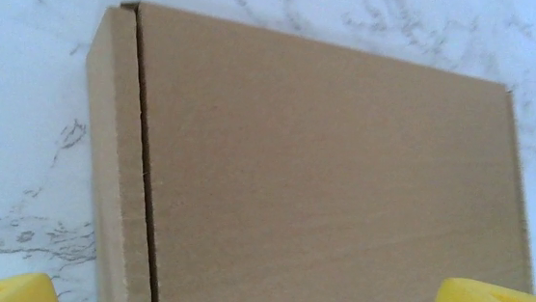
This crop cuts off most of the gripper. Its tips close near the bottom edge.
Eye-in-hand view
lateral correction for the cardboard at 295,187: Right.
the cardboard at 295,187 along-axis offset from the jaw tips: 62 mm.
